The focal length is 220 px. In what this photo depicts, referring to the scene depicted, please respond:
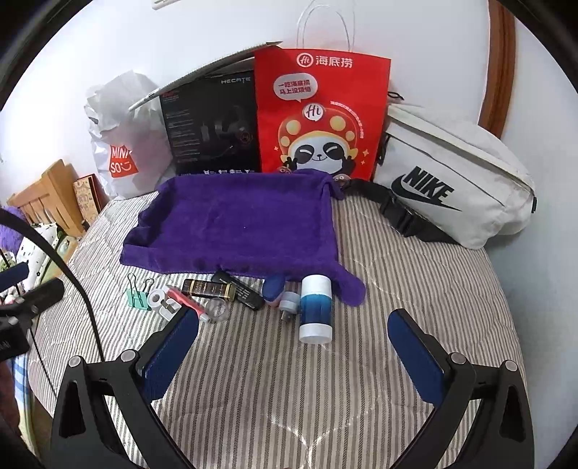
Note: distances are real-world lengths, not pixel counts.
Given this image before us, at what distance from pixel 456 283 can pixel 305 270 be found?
24.7 cm

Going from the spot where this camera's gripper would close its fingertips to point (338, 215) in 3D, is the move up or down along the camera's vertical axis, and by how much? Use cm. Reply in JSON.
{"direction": "up", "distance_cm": 8.9}

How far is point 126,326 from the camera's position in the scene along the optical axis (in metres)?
0.234

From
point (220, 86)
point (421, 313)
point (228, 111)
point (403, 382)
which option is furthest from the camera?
point (228, 111)

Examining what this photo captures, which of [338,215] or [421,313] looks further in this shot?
[338,215]

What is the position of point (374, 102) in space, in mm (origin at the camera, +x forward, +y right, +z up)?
(309, 140, 248)

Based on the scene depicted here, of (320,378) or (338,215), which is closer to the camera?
(320,378)

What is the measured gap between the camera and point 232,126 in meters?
0.377

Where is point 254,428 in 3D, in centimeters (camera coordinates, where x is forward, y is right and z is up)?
(16.6, -4.0, -18.6)

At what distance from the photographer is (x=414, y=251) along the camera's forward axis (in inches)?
12.92

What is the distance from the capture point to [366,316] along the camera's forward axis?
0.255 metres

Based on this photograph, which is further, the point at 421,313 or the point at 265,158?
the point at 265,158

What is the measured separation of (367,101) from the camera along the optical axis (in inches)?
12.19

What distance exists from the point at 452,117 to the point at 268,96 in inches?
12.76

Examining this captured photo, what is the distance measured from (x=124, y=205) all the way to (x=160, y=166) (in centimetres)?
14.0

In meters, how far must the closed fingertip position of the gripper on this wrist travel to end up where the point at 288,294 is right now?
0.127

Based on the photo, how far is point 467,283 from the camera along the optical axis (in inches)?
11.04

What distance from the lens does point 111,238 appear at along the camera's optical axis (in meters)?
0.353

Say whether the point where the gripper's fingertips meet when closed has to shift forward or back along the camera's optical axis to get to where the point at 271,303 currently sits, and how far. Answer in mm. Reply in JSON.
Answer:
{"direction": "forward", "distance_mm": 124}

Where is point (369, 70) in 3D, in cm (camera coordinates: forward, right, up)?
(26.8, 12.5, 29.1)

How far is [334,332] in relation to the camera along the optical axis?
243 mm

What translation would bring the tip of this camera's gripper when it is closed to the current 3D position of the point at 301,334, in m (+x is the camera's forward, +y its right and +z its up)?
(0.090, 0.007, -0.056)

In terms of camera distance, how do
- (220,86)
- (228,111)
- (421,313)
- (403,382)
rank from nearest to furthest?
1. (403,382)
2. (421,313)
3. (220,86)
4. (228,111)

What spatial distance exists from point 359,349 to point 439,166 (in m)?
0.312

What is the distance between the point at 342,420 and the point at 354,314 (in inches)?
5.16

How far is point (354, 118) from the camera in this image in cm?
33.6

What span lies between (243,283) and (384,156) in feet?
1.120
